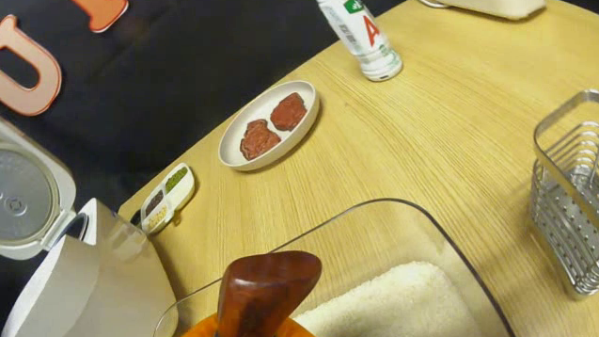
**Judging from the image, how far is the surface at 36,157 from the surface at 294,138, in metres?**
0.409 metres.

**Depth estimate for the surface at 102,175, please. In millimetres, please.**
809 millimetres.

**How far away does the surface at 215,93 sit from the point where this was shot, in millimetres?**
715 millimetres.

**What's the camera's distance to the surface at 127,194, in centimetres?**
87.7 centimetres.

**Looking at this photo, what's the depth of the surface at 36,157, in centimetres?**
34.0 centimetres.

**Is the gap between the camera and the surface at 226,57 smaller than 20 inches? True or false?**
False.

